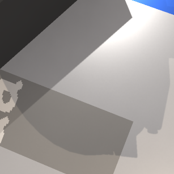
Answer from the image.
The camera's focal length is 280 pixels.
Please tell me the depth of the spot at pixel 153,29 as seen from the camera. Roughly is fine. Roughly 5 inches from the viewpoint.
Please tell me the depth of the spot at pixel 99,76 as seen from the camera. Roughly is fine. Roughly 5 inches from the viewpoint.
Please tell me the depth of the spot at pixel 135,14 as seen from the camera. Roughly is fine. Roughly 5 inches from the viewpoint.
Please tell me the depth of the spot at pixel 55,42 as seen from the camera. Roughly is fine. Roughly 6 inches from the viewpoint.
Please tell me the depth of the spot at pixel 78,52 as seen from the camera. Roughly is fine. Roughly 5 inches from the viewpoint.
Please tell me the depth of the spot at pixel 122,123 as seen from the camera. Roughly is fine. Roughly 5 inches from the viewpoint.
